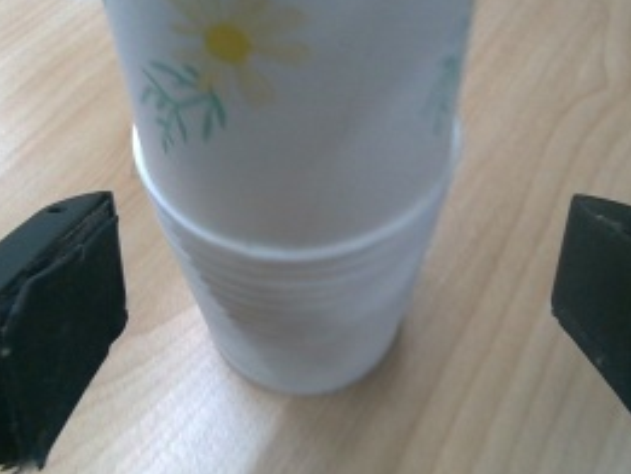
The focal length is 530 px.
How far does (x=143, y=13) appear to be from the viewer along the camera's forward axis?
0.069m

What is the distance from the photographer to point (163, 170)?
0.308 feet

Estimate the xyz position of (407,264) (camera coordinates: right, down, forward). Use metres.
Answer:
(0.022, 0.007, 0.125)

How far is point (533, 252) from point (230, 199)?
15.7cm

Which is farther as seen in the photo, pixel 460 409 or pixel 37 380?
pixel 460 409

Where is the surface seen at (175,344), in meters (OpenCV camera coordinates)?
(-0.051, 0.039, 0.190)

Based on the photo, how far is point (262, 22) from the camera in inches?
2.54

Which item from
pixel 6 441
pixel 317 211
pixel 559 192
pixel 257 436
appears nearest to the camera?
pixel 6 441

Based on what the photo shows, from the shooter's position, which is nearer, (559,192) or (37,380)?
(37,380)

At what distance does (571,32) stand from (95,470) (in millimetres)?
300

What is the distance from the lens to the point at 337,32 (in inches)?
2.63

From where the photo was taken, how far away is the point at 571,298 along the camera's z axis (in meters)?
0.096

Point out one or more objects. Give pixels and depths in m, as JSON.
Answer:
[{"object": "white cup", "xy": [310, 310], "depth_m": 0.119}, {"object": "daisy cup", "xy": [300, 71], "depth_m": 0.070}]

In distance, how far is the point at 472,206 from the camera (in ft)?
0.725

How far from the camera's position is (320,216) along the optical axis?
92mm

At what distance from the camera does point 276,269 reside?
0.101m

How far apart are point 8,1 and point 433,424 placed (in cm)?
31.5

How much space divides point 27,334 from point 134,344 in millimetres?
125
